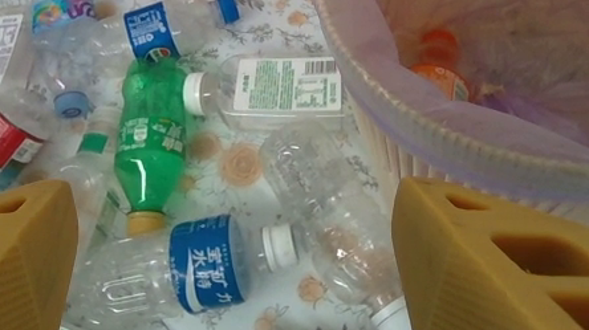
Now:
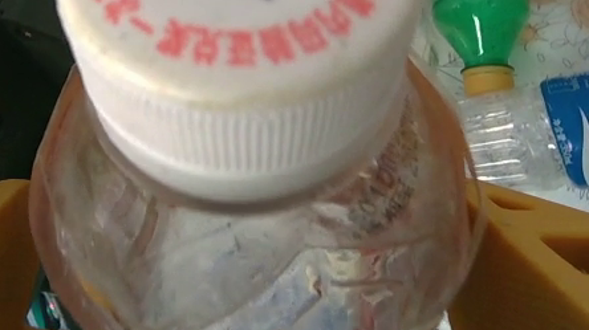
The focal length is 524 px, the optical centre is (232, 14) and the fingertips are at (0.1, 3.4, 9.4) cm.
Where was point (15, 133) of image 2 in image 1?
out of view
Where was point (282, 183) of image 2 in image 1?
out of view
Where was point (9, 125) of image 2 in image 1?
out of view
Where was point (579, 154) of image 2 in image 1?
[183, 285]
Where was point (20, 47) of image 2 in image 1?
out of view
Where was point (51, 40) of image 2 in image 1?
out of view
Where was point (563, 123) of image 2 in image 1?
[176, 260]
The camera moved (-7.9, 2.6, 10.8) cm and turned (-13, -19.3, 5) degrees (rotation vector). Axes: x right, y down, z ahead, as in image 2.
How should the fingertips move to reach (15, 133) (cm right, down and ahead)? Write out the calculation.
Match in image 1: out of view, so can't triangulate
Estimated depth ≈ 13.4 cm
Right of the camera = (x - centre x) * depth / focal length = (15 - 232) * 13.4 / 524 = -5.5 cm
Down from the camera = (y - centre y) * depth / focal length = (133 - 14) * 13.4 / 524 = 3.0 cm
From the fingertips = (right, down, depth) - fingertips = (-5.5, 3.0, 13.4) - (0.1, 3.4, 9.4) = (-5.6, -0.4, 4.0) cm
Between the fingers? no
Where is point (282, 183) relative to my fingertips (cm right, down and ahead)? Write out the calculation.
Match in image 1: out of view, so can't triangulate
Estimated depth ≈ 5.7 cm
Right of the camera = (x - centre x) * depth / focal length = (282 - 232) * 5.7 / 524 = 0.5 cm
Down from the camera = (y - centre y) * depth / focal length = (183 - 14) * 5.7 / 524 = 1.8 cm
From the fingertips = (right, down, depth) - fingertips = (0.5, 1.8, 5.7) - (0.1, 3.4, 9.4) = (0.4, -1.6, -3.7) cm
Between the fingers? no
